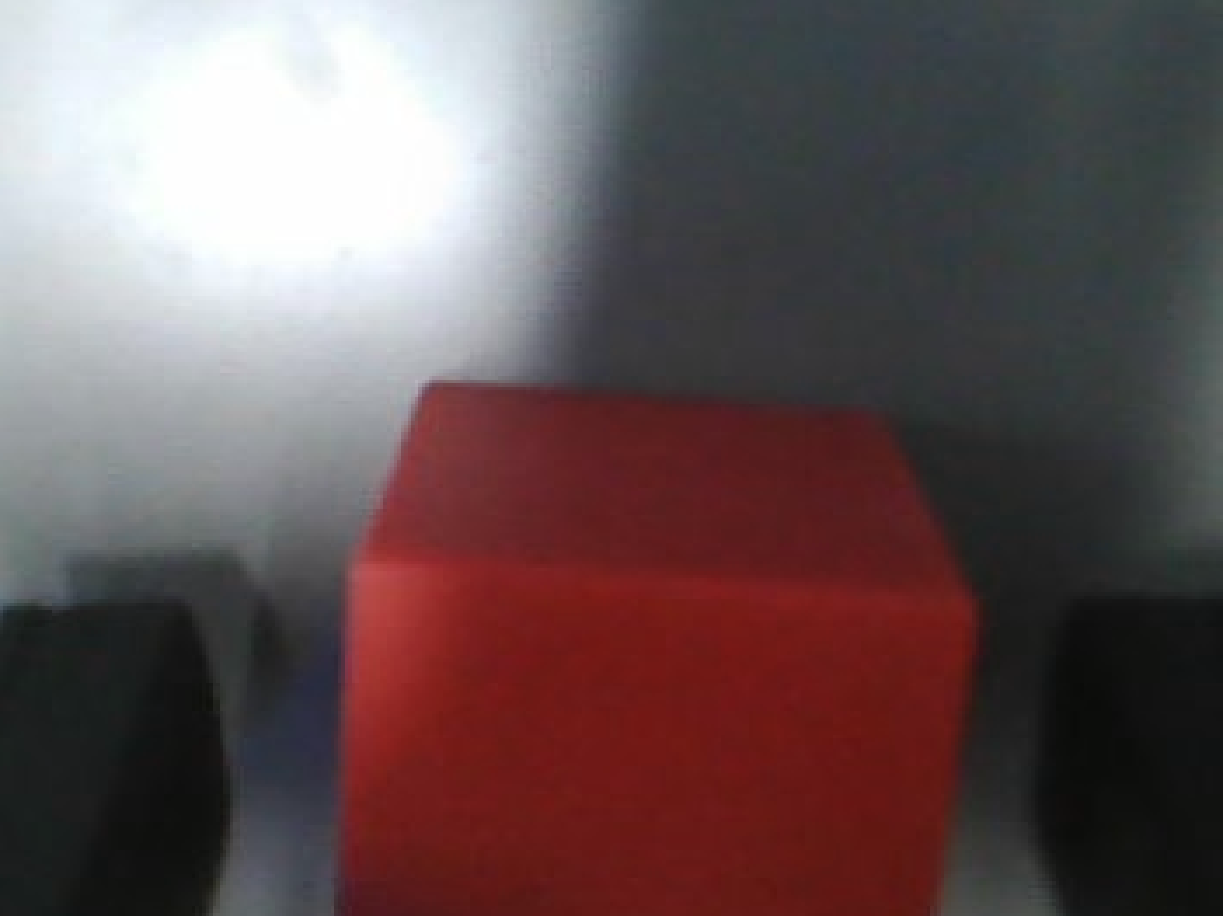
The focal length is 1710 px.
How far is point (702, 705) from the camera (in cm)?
9.2
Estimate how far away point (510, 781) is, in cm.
9.1
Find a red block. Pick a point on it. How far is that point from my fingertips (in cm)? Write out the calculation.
Where the fingertips would meet: at (617, 688), depth: about 12.0 cm
Red block: at (660, 635), depth: about 9.2 cm
Ahead = object depth - fingertip depth = 9.2 - 12.0 = -2.8 cm
Right of the fingertips: about 0.2 cm
Down from the fingertips: about -1.0 cm
Distance = sqrt(ahead^2 + right^2 + down^2) = sqrt((-2.8)^2 + 0.2^2 + (-1.0)^2) = 3.0 cm
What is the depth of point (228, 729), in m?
0.13
